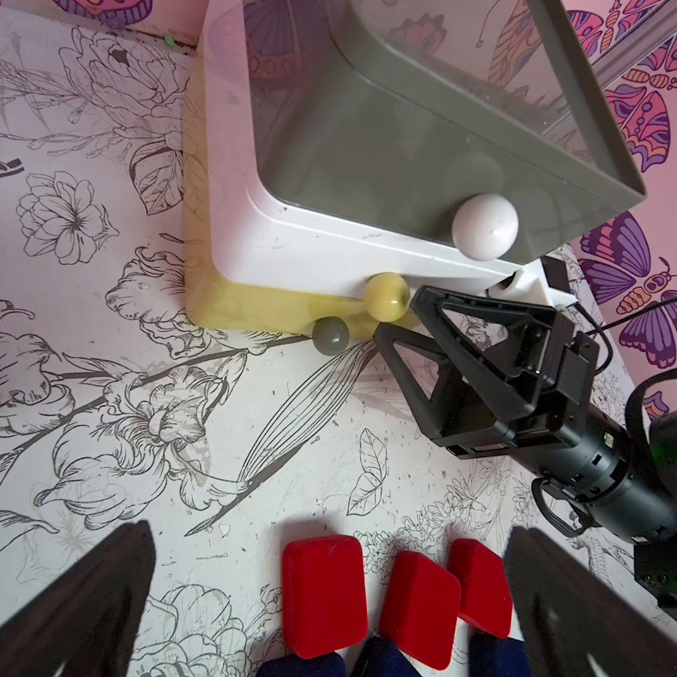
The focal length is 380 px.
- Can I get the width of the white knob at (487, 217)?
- about 0.029 meters
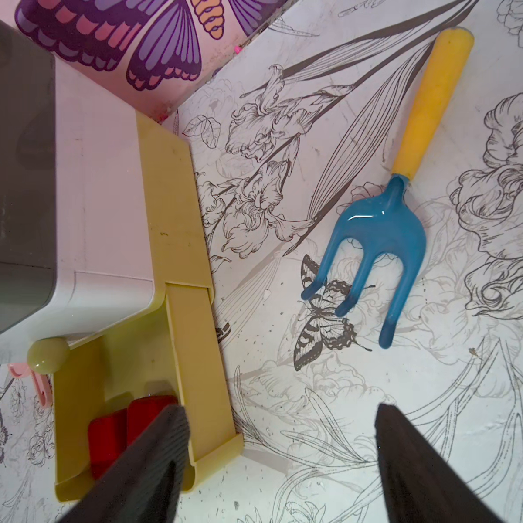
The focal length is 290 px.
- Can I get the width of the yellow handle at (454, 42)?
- about 0.022 meters
